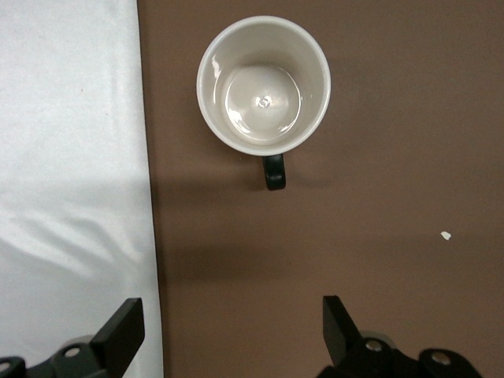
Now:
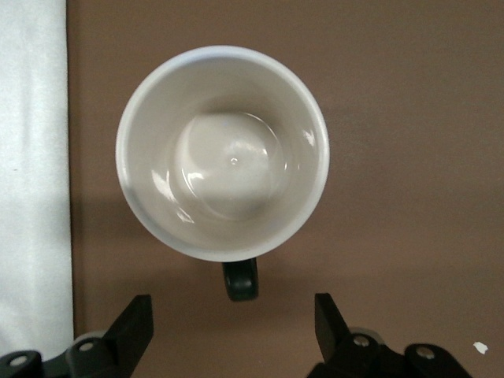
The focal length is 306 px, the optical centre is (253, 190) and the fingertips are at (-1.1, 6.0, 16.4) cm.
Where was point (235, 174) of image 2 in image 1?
[265, 111]
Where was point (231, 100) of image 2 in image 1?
[263, 55]
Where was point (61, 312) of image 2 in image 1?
[145, 212]
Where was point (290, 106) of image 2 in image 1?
[306, 56]
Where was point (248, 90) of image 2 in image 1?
[277, 47]
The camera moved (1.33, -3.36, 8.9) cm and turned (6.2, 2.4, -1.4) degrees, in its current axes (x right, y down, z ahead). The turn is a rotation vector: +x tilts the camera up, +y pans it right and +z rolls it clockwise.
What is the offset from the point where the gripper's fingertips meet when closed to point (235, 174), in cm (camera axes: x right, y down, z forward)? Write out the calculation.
In image 1: (265, 111)
Lens distortion: small
Without the rotation = (265, 111) rotated by (-6.2, -2.4, 1.4) degrees = (254, 146)
Parallax in y = 146 - 174 = -28 px
Pixels from centre = 146 - 190 = -44 px
Depth = (focal length * move down - pixels from centre * move ahead) / parallax = (306 * (-3.36) - (-44) * 8.9) / (-28) = (-1028.16 - (-391.6)) / (-28) = -636.56 / (-28) = 22.7 cm
Right of the camera = (x - centre x) * depth / focal length = (235 - 253) * 22.7 / 306 = -1.3 cm
Down from the camera = (y - centre y) * depth / focal length = (174 - 190) * 22.7 / 306 = -1.2 cm
Offset = (right, down, depth) - fingertips = (-1.3, -1.2, 22.7) - (-1.1, 6.0, 16.4) = (-0.2, -7.2, 6.3) cm
Is that point where the fingertips would close? no
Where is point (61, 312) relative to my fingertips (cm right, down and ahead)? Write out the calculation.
In image 1: (145, 212)
Lens distortion: small
Without the rotation = (145, 212) rotated by (-6.2, -2.4, 1.4) degrees = (128, 243)
Parallax in y = 243 - 312 = -69 px
Pixels from centre = 243 - 190 = 53 px
Depth = (focal length * move down - pixels from centre * move ahead) / parallax = (306 * (-3.36) - 53 * 8.9) / (-69) = (-1028.16 - 471.7) / (-69) = -1499.86 / (-69) = 21.7 cm
Right of the camera: about -13.9 cm
Down from the camera: about 8.8 cm
Offset = (right, down, depth) - fingertips = (-13.9, 8.8, 21.7) - (-1.1, 6.0, 16.4) = (-12.8, 2.8, 5.3) cm
Is that point where the fingertips would close? no
